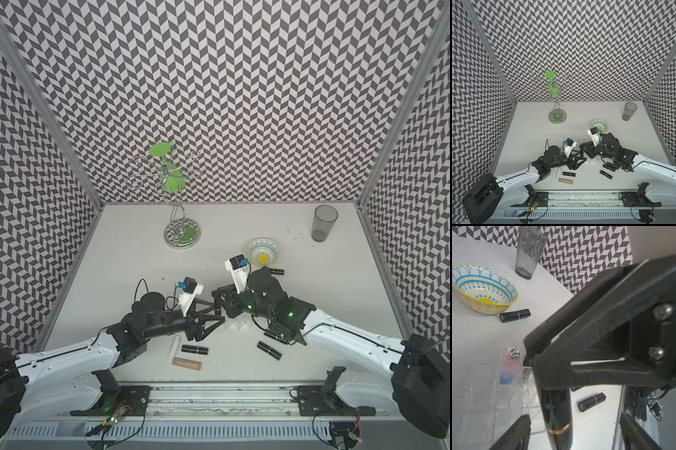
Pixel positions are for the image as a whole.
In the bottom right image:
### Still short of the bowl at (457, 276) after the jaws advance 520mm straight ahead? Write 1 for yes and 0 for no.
0

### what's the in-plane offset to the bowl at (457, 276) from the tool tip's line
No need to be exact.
222mm left, 91mm up.

